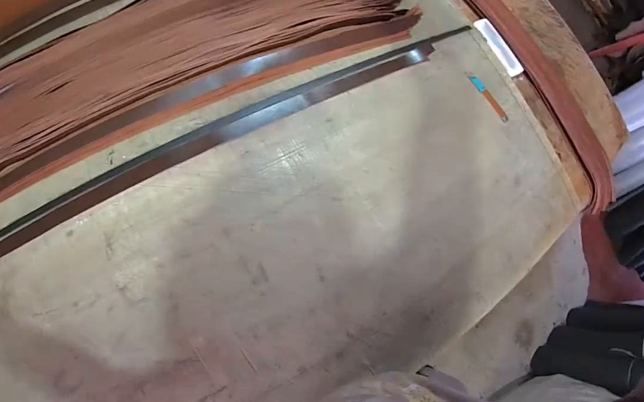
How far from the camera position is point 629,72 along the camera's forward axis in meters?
1.644

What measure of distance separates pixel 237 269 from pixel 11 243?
0.427 meters

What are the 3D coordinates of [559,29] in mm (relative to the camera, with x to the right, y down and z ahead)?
(860, -585, 987)

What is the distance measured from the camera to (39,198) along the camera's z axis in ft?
1.643

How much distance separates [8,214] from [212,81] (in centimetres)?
47.0

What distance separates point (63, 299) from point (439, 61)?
905 millimetres

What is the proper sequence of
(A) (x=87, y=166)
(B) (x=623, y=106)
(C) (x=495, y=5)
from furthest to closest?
(B) (x=623, y=106) → (C) (x=495, y=5) → (A) (x=87, y=166)

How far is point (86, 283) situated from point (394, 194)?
55.8 centimetres

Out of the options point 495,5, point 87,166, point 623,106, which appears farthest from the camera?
point 623,106

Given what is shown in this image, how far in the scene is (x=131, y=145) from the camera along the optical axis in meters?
0.564

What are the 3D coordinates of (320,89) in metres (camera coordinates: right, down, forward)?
(-0.002, -0.213, 0.673)

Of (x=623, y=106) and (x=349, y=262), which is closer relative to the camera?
(x=349, y=262)

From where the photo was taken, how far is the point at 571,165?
82.5 cm

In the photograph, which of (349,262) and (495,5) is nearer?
(349,262)

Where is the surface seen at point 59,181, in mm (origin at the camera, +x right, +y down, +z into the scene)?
(-462, -23, 518)

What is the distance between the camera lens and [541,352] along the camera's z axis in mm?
1652

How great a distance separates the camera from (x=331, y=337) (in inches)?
22.68

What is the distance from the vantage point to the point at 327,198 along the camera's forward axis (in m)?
0.629

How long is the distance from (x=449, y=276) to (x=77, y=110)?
743mm

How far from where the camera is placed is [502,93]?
79.9 centimetres

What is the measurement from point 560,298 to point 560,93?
128.3 cm

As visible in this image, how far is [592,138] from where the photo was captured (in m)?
0.882
